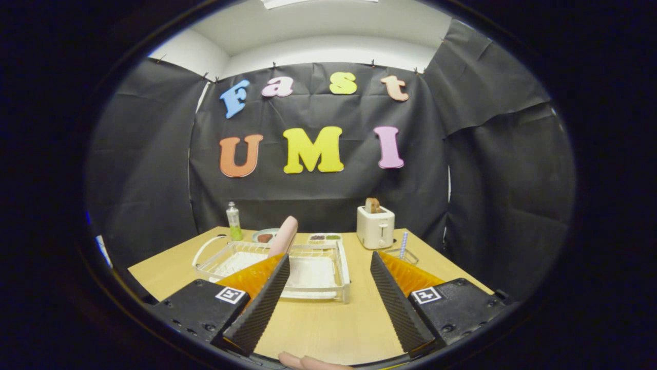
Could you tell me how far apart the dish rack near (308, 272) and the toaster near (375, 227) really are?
12.3 in
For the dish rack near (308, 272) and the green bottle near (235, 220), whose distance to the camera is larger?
the green bottle
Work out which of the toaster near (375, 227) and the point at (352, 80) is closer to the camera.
the toaster near (375, 227)
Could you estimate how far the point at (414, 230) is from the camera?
36.9 in
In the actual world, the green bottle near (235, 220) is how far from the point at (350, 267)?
22.2 in
